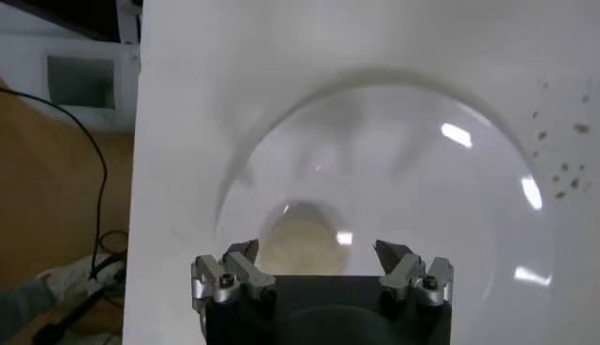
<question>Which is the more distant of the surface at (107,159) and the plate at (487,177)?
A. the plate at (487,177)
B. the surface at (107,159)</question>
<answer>B</answer>
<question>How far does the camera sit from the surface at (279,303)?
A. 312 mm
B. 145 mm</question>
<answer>B</answer>
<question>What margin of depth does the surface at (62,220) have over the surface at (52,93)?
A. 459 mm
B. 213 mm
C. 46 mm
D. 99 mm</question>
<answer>B</answer>
